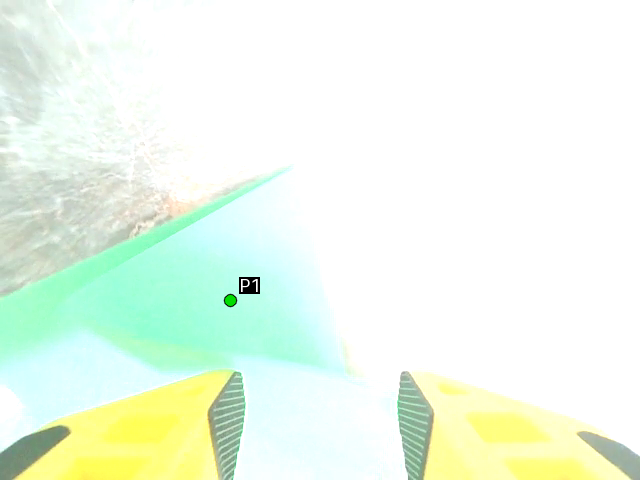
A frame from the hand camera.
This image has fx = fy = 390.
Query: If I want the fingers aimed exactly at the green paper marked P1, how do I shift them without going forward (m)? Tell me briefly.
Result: Approximately 0.028 meters left and 0.001 meters up.
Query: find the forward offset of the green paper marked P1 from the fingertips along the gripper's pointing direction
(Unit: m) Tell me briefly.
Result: Looks like 0.033 meters.
